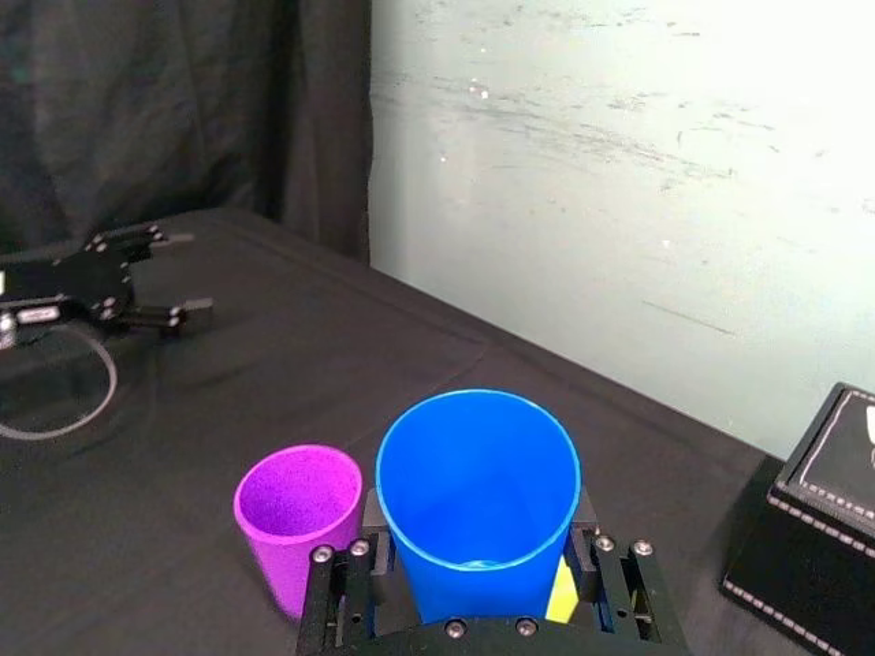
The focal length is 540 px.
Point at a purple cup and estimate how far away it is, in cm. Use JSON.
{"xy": [297, 520], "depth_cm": 32.4}
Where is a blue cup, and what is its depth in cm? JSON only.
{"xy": [477, 499], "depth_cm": 19.8}
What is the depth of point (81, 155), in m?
0.717
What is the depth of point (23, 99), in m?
0.664
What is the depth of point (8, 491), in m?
0.373
